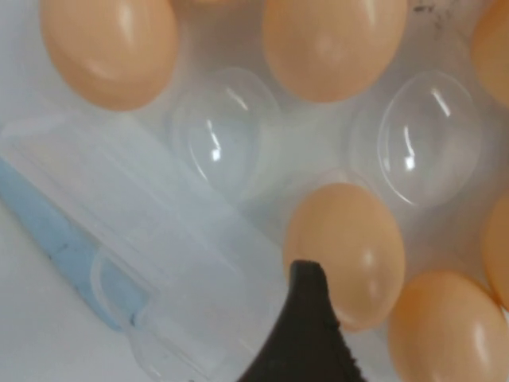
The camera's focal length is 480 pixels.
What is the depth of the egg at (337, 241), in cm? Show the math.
Actual size ≈ 4.6 cm
Edge pixels: (299, 205), (397, 297)
Size in pixels = sqrt((397 - 299)^2 + (297 - 205)^2) = 134 px
Distance = focal length * actual size / size in pixels = 480 * 4.6 / 134 = 16.5 cm
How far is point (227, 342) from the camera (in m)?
0.236
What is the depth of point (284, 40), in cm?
14.4
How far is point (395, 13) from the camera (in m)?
0.141
